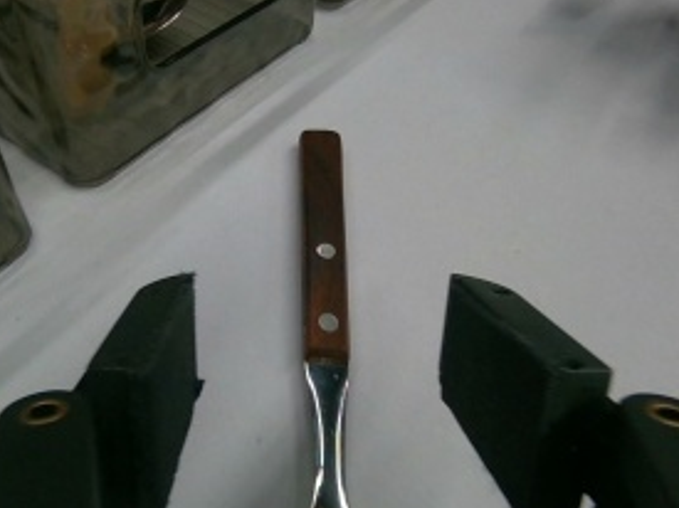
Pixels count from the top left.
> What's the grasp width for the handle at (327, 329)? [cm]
1.3 centimetres.
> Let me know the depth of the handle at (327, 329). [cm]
15.4 centimetres.
